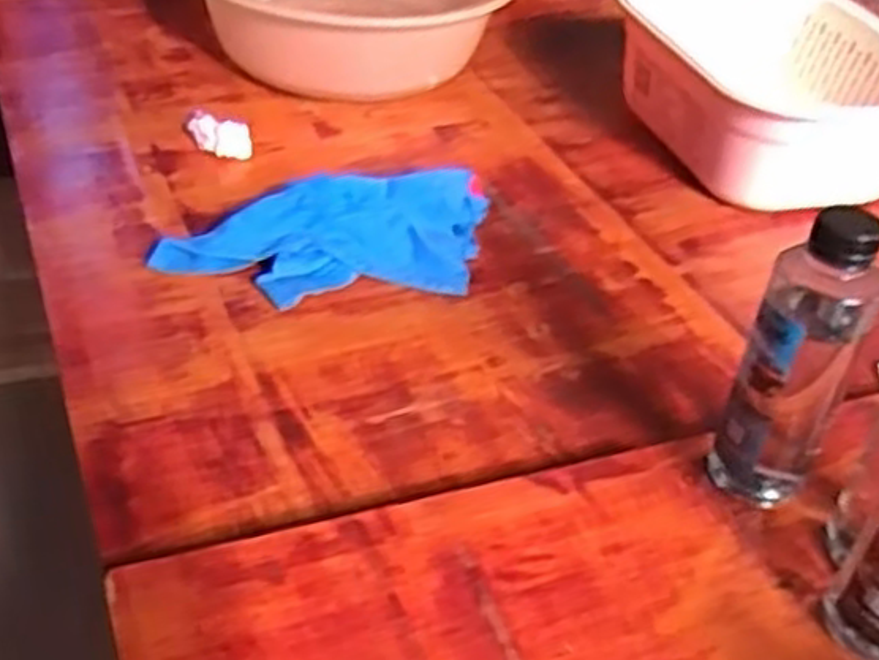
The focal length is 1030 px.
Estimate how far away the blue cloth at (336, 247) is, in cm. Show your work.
Endpoints: (147, 253), (478, 232)
Physical span: about 24.9 cm
Span in the image = sqrt((478 - 147)^2 + (253 - 232)^2) = 332 px
Depth = focal length * physical span / span in the image = 1030 * 24.9 / 332 = 77.2 cm
